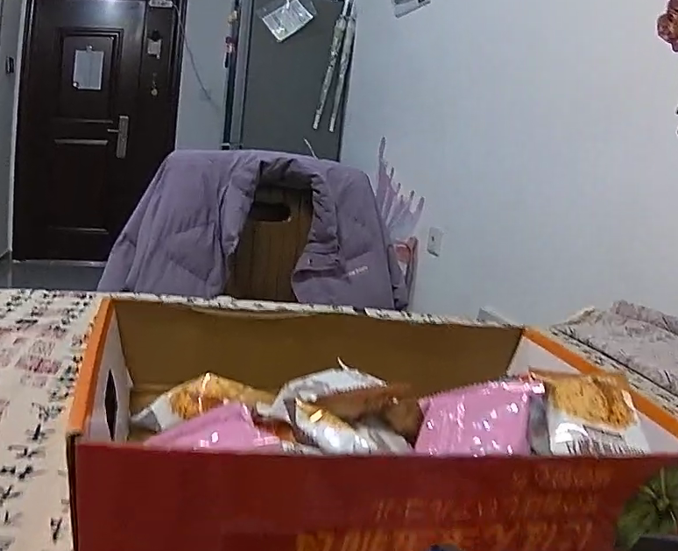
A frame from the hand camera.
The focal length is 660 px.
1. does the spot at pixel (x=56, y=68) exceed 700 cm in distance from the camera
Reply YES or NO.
NO
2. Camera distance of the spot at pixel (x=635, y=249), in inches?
49 in
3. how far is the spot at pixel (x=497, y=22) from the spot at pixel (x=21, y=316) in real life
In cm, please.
165 cm
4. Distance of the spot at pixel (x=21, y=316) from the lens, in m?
0.60 m
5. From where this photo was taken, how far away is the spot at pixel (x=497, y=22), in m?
1.81 m
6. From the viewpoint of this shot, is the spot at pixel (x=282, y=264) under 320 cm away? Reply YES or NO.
YES
